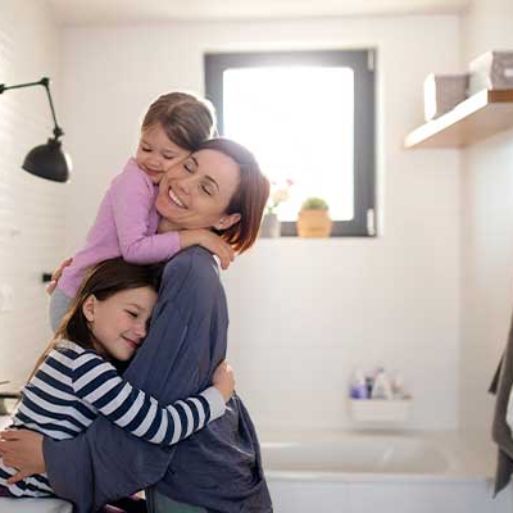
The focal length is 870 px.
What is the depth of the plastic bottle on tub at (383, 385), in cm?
393.9
